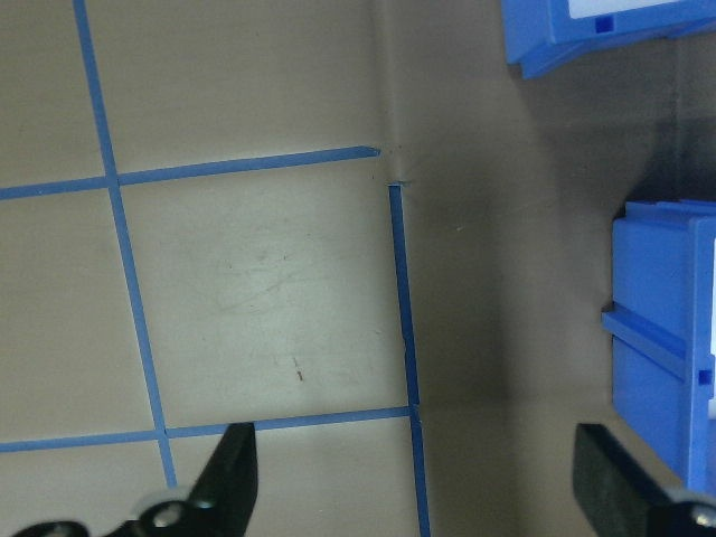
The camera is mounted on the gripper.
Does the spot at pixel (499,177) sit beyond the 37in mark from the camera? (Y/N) N
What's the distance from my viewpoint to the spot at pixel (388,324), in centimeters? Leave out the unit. 46.7
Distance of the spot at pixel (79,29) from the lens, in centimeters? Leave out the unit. 42.6
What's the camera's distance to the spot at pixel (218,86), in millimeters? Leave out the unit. 432
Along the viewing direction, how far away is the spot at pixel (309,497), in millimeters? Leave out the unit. 502
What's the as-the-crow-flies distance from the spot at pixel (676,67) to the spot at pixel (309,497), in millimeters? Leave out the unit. 499
